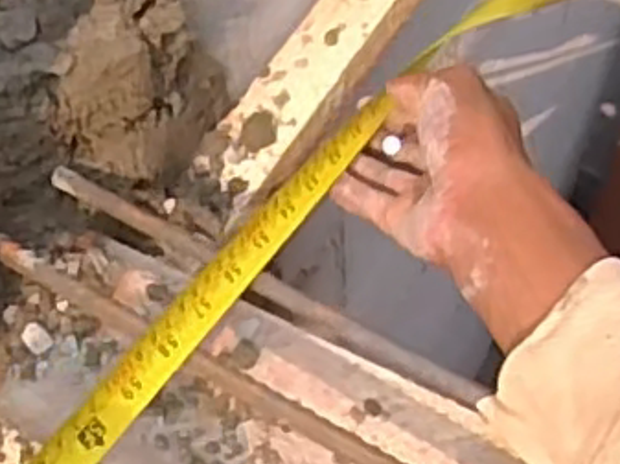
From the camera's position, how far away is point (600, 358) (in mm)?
384

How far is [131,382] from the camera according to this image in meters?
0.40

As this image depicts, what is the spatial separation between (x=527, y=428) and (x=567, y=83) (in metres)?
1.84

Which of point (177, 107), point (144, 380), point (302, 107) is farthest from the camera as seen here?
point (302, 107)

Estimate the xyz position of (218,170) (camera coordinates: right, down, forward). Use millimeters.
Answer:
(-48, -32, 562)

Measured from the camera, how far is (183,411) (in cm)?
45.7

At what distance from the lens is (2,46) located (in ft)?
1.52

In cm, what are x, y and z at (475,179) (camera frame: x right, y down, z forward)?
(7.1, -2.2, 45.9)

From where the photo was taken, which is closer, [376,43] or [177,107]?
[177,107]

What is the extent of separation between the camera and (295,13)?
0.61m

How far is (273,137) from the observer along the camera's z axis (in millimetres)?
572

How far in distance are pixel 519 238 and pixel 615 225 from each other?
172.1 cm

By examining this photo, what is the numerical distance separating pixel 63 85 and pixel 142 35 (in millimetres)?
41

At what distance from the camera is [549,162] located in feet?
7.27

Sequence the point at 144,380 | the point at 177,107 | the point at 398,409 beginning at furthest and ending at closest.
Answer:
the point at 177,107 → the point at 398,409 → the point at 144,380

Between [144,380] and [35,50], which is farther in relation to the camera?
[35,50]

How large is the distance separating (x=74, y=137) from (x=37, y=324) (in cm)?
8.8

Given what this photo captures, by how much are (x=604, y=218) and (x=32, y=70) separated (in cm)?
179.9

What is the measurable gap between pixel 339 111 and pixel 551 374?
24.8 centimetres

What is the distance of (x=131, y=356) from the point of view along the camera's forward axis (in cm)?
40.7

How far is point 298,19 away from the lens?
24.25 inches

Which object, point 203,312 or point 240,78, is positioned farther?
point 240,78

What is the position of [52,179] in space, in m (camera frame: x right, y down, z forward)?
(-0.119, -0.024, 0.496)
